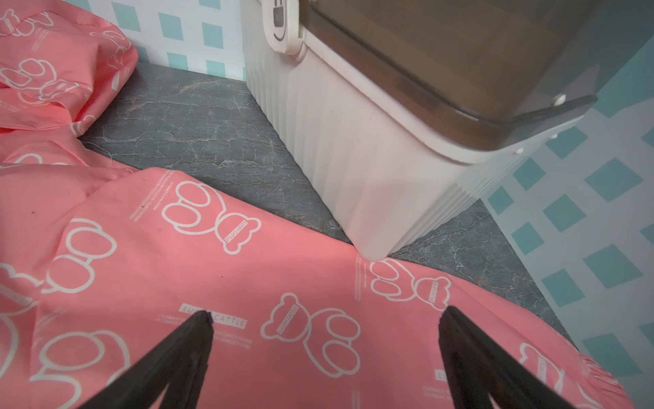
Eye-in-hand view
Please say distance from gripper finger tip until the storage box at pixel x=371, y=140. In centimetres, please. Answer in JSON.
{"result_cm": 11.1}
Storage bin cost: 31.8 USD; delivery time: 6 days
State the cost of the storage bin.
31.8 USD
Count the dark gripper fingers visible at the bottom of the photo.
Two gripper fingers
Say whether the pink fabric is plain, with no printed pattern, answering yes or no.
No, the pink fabric has white cartoon outlines printed on it.
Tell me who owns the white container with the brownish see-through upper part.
The photo can't show who owns that container.
